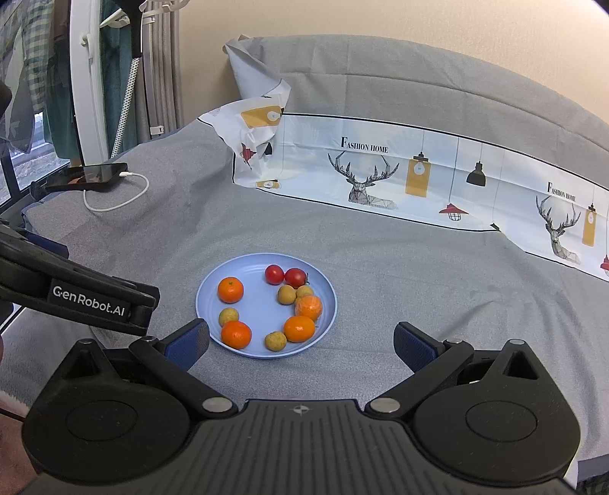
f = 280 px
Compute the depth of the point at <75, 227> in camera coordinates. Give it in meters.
Around 0.292 m.

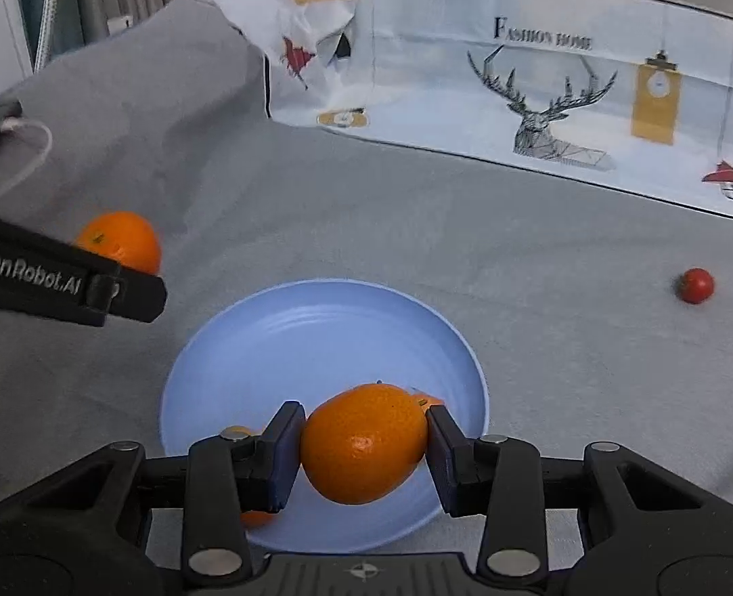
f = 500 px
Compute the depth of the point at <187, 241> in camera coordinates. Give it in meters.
Around 0.433 m.

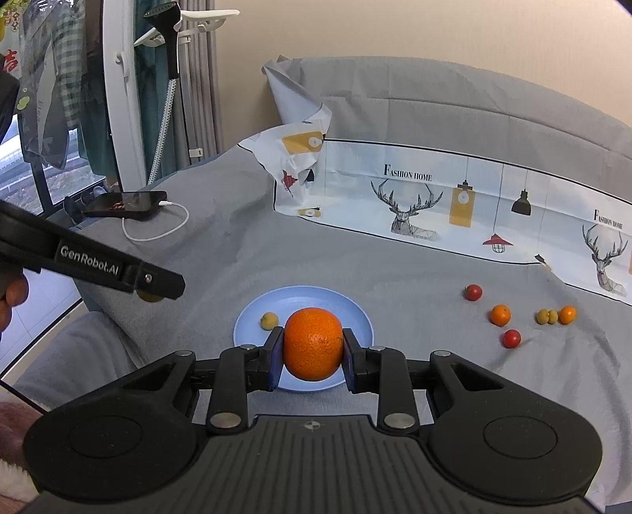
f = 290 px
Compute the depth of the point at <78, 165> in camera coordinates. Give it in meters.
Around 1.810 m.

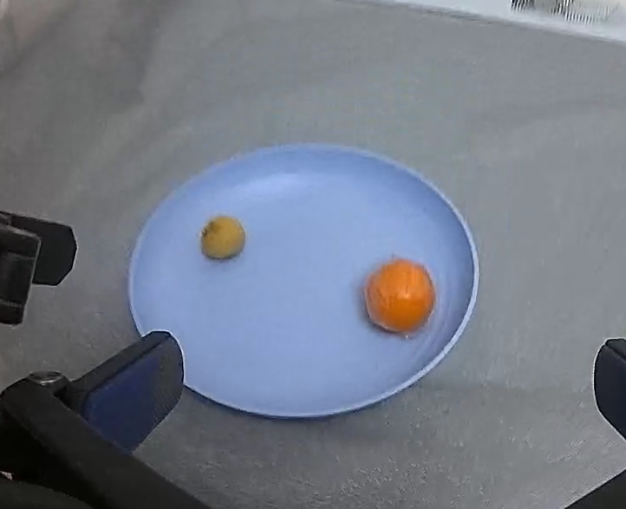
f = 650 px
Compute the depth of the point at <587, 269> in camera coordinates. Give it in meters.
Around 0.366 m.

